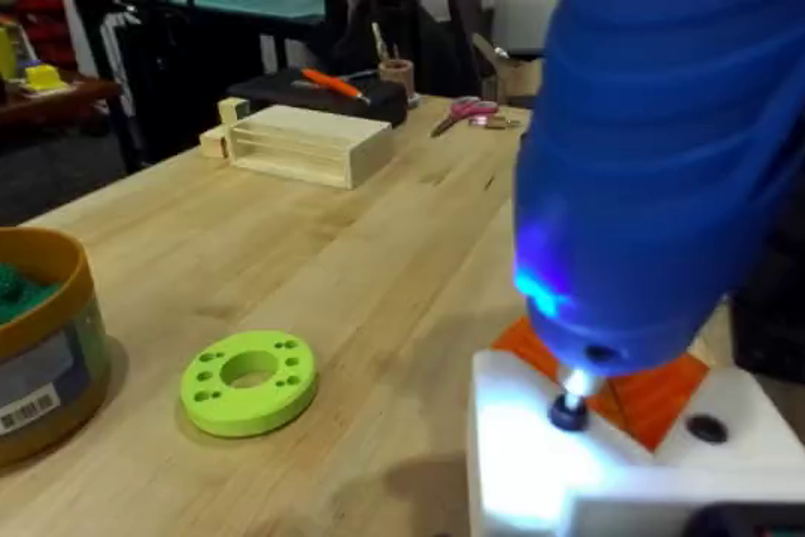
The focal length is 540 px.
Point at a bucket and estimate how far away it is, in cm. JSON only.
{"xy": [27, 358], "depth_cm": 29.7}
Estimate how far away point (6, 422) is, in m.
0.302
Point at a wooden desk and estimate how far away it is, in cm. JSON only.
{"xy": [275, 254], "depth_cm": 53.4}
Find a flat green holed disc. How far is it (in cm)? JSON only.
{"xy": [246, 379], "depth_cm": 38.6}
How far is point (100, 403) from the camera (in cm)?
36.2
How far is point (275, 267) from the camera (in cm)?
51.4
